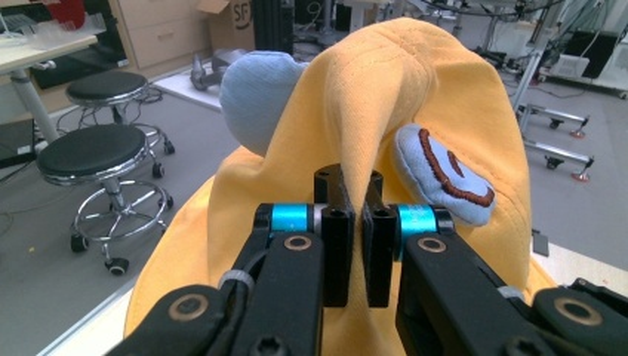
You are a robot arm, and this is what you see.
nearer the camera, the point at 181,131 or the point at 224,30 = The point at 181,131
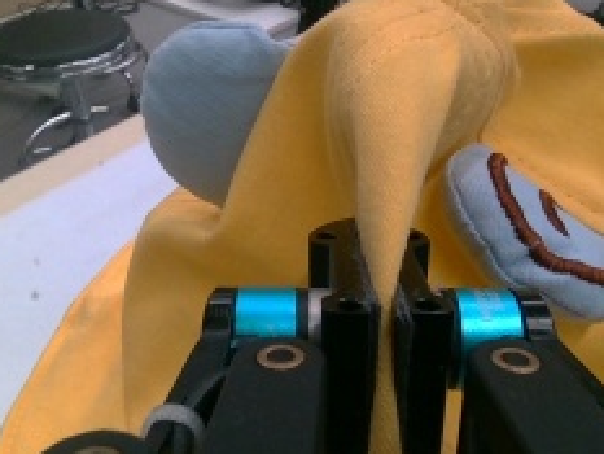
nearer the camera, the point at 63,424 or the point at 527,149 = The point at 527,149
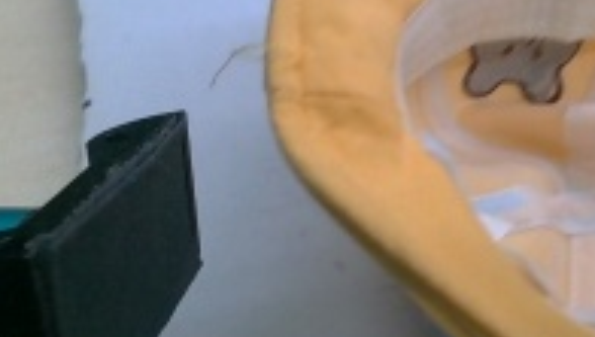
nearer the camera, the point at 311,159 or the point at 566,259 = The point at 311,159
